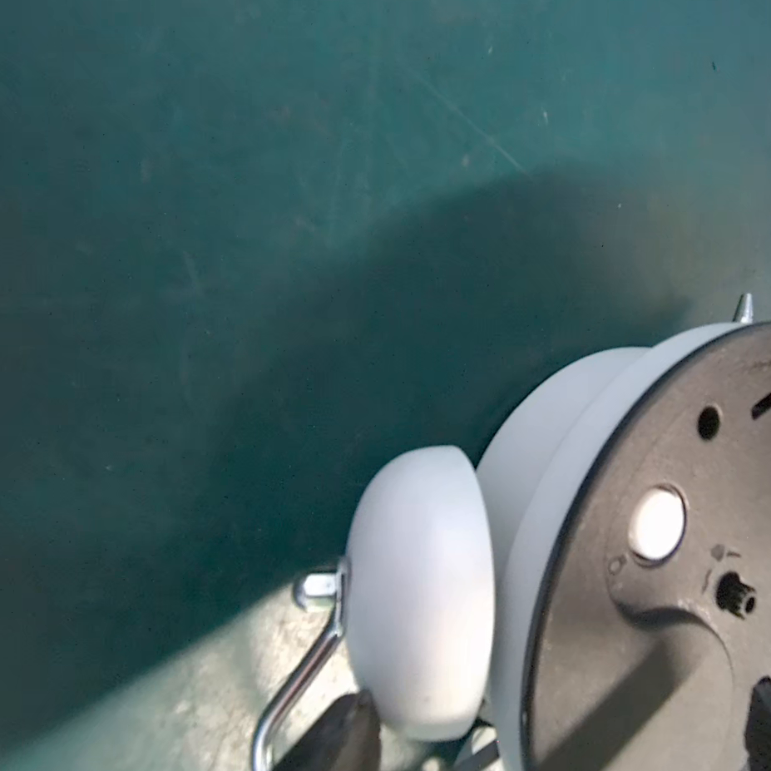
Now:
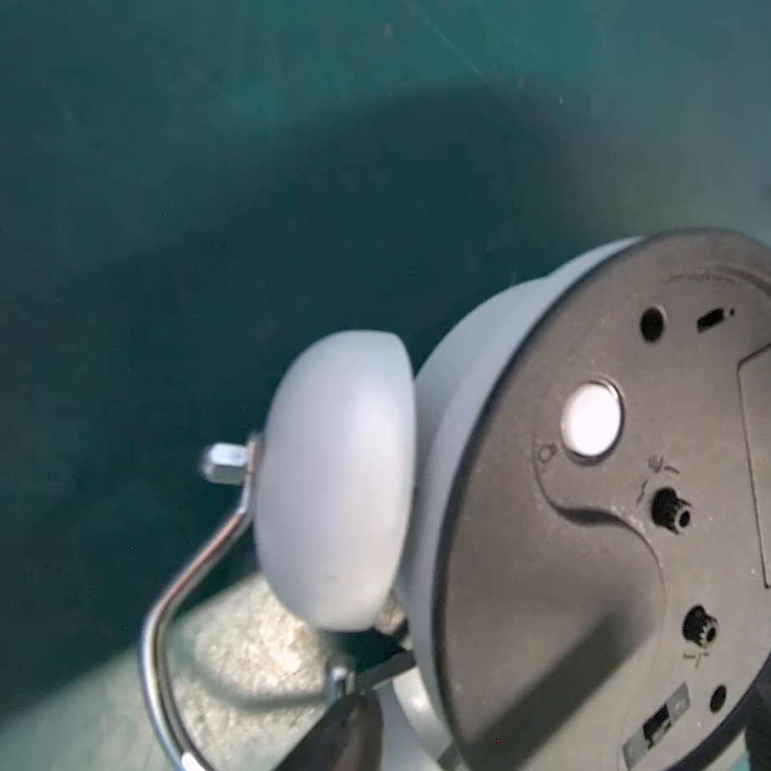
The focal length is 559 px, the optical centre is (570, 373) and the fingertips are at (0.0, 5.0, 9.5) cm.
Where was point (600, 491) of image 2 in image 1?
[666, 589]
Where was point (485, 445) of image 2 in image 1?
[562, 575]
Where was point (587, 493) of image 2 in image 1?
[655, 594]
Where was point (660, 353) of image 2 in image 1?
[717, 448]
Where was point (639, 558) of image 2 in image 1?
[706, 645]
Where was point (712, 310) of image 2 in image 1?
[765, 396]
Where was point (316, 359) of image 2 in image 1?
[393, 484]
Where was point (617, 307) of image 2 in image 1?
[677, 417]
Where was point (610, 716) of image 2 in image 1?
out of view
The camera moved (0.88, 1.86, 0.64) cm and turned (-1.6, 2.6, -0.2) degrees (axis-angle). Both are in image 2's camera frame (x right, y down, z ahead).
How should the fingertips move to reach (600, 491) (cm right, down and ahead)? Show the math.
In image 1: (666, 589)
Lens distortion: small, but non-square pixels can throw off triangulation
Estimated depth ≈ 10.3 cm
Right of the camera ≈ 0.5 cm
Down from the camera ≈ 2.0 cm
Offset = (right, down, depth) − fingertips = (0.5, 2.0, 10.3) − (0.0, 5.0, 9.5) = (0.5, -3.0, 0.8) cm
Is that point where the fingertips would close? no
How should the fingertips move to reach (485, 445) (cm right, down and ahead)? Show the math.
In image 1: (562, 575)
Lens distortion: small, but non-square pixels can throw off triangulation
Estimated depth ≈ 8.7 cm
Right of the camera = (x − centre x) × depth / focal length = (485 − 570) × 8.7 / 559 = -1.3 cm
Down from the camera = (y − centre y) × depth / focal length = (445 − 373) × 8.7 / 559 = 1.1 cm
Offset = (right, down, depth) − fingertips = (-1.3, 1.1, 8.7) − (0.0, 5.0, 9.5) = (-1.3, -3.9, -0.8) cm
Is that point where the fingertips would close? no
